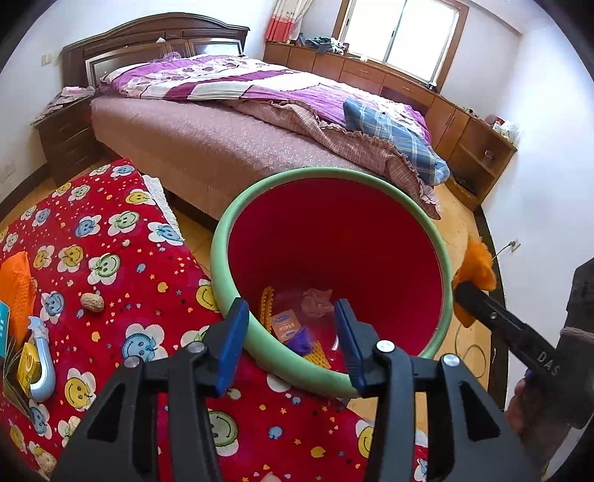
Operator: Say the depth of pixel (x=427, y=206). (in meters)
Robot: 0.490 meters
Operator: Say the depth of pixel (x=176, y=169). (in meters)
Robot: 0.700 meters
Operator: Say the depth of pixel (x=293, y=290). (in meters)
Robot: 0.394 meters
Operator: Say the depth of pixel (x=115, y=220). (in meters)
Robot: 0.183 meters
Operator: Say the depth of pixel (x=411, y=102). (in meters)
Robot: 1.961 meters
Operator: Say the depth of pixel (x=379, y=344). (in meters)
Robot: 0.076 meters
